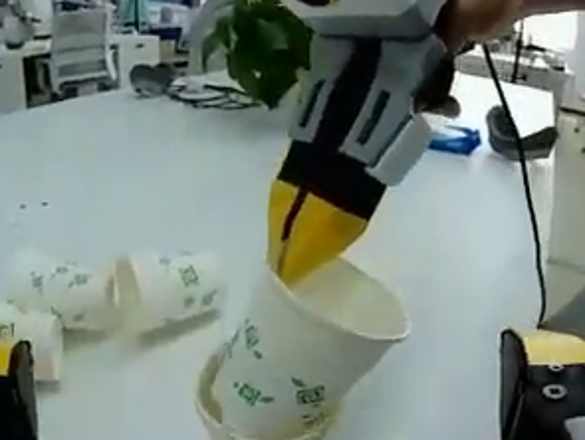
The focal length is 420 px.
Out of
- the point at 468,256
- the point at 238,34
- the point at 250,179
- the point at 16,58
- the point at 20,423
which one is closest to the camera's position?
the point at 20,423

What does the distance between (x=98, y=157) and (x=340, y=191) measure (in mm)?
636

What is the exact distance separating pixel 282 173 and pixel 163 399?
0.658 ft

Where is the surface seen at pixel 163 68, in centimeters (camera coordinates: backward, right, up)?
(-112.1, -37.5, 43.4)

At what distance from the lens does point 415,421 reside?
0.28 m

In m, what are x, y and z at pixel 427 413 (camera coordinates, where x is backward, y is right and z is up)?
(-0.289, 0.104, -0.152)

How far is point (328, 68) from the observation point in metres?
0.21

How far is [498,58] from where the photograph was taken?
3062 millimetres

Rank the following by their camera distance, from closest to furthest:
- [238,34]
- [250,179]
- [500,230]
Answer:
[500,230], [250,179], [238,34]

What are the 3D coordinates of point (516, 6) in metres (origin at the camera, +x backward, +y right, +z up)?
(-0.193, 0.133, 0.115)

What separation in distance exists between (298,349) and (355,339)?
0.02m

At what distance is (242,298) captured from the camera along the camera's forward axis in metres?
0.40

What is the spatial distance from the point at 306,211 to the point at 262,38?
65.5 cm

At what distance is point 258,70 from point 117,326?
0.63 m

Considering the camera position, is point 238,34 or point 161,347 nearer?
point 161,347

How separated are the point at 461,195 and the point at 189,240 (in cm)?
42.1

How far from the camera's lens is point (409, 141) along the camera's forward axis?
174 mm

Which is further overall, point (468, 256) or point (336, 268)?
point (468, 256)

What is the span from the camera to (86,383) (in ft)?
0.94

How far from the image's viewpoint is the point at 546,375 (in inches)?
3.12

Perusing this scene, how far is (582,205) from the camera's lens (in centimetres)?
241.8

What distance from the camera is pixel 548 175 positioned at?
0.72 m

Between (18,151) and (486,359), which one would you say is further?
(18,151)
